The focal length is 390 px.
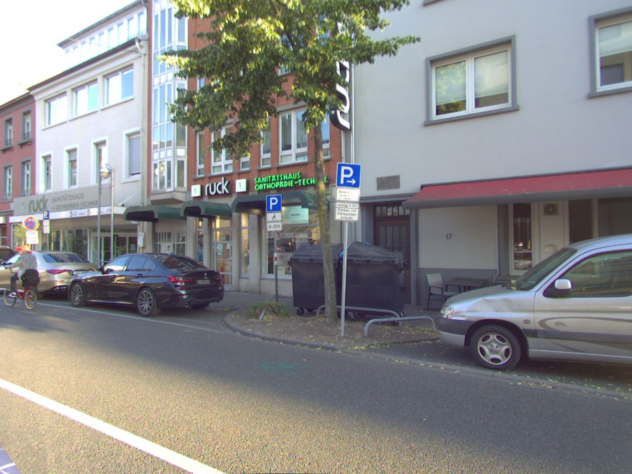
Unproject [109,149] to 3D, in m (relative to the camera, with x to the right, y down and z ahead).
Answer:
(-9.32, -3.85, 17.14)

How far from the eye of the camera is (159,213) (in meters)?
13.3

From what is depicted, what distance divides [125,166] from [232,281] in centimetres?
780

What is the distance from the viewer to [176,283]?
8.36 metres

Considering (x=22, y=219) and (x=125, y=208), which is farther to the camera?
(x=22, y=219)

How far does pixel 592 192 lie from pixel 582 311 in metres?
3.15

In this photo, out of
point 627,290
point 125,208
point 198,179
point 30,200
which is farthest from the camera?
point 30,200

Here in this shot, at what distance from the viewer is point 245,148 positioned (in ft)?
24.7

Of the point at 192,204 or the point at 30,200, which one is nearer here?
the point at 192,204

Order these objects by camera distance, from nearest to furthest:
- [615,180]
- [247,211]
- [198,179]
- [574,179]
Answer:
1. [615,180]
2. [574,179]
3. [247,211]
4. [198,179]

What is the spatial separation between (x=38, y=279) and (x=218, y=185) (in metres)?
6.09

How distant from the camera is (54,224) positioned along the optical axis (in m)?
18.3

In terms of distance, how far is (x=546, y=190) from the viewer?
7.32 m

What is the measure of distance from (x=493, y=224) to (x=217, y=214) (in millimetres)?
8026

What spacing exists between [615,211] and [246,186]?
9.55 metres

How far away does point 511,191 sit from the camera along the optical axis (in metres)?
7.75

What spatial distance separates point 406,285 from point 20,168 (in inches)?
919

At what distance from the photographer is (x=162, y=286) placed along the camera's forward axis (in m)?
8.24

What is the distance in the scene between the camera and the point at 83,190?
1593 cm

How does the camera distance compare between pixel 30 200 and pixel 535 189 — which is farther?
pixel 30 200

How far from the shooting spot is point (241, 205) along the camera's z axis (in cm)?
1168

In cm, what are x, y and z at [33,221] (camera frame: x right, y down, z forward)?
(-1247, -68, 1655)

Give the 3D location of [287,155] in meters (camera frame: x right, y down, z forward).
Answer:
(-0.91, -2.51, 12.38)
